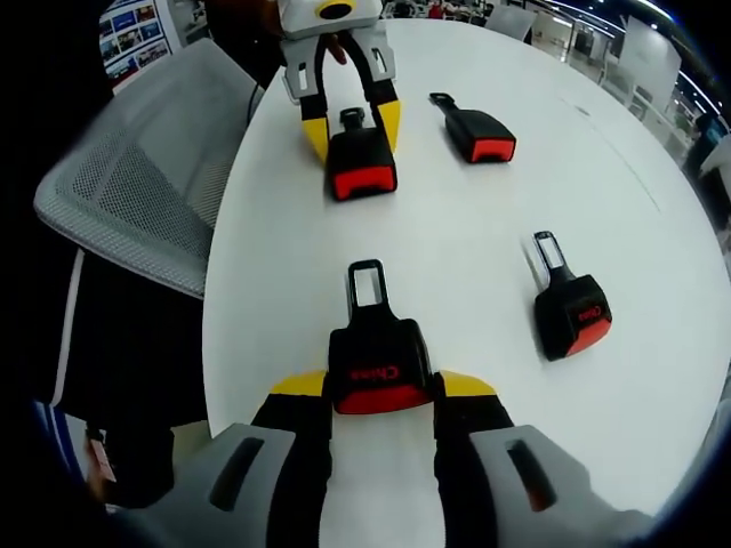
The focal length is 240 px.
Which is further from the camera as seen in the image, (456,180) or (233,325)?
(456,180)

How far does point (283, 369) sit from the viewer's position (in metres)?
0.132

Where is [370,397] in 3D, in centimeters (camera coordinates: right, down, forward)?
(-0.1, 6.0, 10.0)

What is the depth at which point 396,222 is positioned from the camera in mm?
171

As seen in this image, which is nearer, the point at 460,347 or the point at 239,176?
the point at 460,347

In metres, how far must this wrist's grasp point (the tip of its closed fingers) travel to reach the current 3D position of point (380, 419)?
0.025

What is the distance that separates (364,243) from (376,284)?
0.032 m

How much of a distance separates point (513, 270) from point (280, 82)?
527 mm

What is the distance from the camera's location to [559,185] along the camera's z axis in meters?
0.177

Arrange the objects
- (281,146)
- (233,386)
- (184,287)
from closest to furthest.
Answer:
(233,386) → (184,287) → (281,146)

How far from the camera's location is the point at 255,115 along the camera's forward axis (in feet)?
0.963

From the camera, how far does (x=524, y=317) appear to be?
131 mm

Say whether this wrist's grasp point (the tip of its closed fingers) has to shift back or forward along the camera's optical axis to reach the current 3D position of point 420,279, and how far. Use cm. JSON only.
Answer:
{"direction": "forward", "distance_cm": 2.5}

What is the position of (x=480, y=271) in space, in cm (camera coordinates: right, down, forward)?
(7.1, 0.2, 14.8)

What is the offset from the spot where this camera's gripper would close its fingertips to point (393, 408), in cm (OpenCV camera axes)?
(0.6, 0.4, -2.6)

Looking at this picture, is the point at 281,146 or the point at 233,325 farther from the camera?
the point at 281,146

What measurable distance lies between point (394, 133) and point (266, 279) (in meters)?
0.166

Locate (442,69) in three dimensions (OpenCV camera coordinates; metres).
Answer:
(0.132, -0.376, 0.325)

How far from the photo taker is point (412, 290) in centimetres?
14.7

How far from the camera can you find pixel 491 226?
16.2cm

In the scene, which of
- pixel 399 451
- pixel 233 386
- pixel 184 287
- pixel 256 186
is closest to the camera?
pixel 399 451

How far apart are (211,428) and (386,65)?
321mm

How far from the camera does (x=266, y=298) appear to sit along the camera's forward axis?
154 millimetres

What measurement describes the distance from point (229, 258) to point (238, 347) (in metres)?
0.075

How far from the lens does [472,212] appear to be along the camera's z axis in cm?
16.9

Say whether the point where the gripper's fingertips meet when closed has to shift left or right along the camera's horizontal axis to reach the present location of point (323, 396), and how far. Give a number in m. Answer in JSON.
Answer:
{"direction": "left", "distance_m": 0.024}

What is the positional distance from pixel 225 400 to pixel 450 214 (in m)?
0.210
